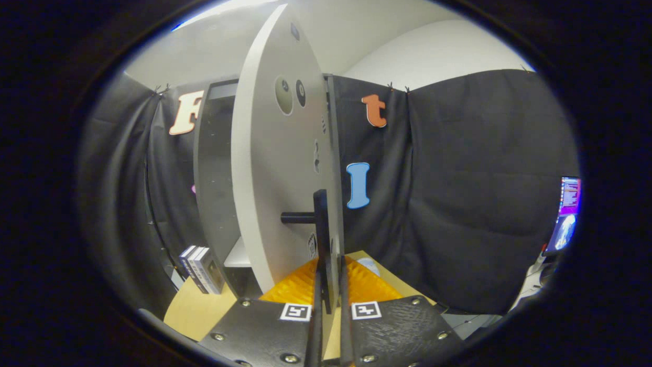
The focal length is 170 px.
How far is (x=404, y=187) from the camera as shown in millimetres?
1148

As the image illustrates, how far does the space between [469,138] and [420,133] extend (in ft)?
1.28

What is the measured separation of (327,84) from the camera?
1.430ft

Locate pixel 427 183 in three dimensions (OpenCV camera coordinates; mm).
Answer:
(708, -6, 1049)

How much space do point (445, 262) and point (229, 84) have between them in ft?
5.10

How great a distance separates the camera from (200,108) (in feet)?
1.10

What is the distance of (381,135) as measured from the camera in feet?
3.44

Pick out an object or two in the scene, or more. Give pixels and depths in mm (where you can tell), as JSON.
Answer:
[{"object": "cabinet door", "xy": [277, 174]}, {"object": "small box", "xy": [202, 268], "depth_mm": 494}, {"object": "desk", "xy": [194, 310]}]

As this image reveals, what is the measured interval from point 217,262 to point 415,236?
49.87 inches

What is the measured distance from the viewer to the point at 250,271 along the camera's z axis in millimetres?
596

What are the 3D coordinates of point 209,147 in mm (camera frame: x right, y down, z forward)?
(-344, -126, 416)

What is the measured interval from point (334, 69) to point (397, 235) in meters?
2.66

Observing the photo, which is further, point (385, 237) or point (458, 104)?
point (385, 237)

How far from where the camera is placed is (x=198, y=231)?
71.9 centimetres

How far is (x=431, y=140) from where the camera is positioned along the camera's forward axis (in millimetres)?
996

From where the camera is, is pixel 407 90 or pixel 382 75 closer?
pixel 407 90

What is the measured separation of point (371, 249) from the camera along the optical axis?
1119mm

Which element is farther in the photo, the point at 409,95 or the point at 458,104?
the point at 409,95
